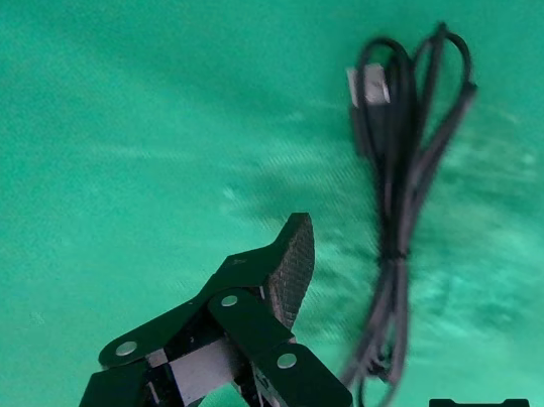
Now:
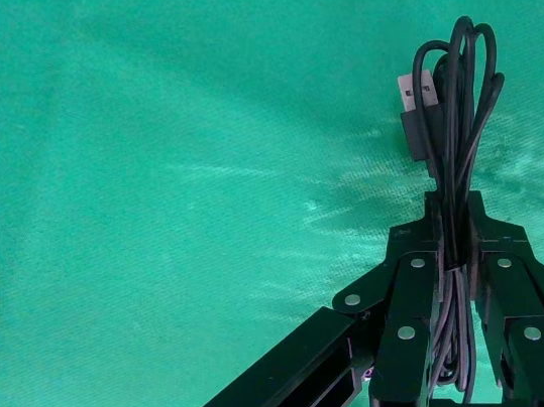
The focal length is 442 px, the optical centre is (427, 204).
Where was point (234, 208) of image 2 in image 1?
[143, 192]
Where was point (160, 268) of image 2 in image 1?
[61, 255]
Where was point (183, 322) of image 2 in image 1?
[90, 313]
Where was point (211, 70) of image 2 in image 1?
[109, 38]
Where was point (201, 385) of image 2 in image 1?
hidden
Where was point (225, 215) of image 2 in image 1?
[133, 199]
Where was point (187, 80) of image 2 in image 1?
[80, 48]
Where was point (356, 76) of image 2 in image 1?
[277, 52]
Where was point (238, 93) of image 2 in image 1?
[142, 66]
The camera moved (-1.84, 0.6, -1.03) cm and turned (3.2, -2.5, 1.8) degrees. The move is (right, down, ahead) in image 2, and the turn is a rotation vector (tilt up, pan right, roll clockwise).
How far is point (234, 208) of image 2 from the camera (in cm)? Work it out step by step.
Match in image 1: (143, 192)
Lens distortion: small
Without the rotation = (143, 192) rotated by (-3.2, 2.5, -1.8) degrees = (170, 225)
Shift in x = 170 - 234 = -64 px
Pixels from centre = 170 - 427 = -257 px
Depth = (focal length * move right - pixels from centre * move ahead) / shift = (442 * (-1.84) - (-257) * (-1.03)) / (-64) = (-813.28 - 264.71) / (-64) = -1077.99 / (-64) = 16.8 cm
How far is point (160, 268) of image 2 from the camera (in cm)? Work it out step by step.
Match in image 1: (61, 255)
Lens distortion: too large to triangulate
Depth ~ 16.4 cm
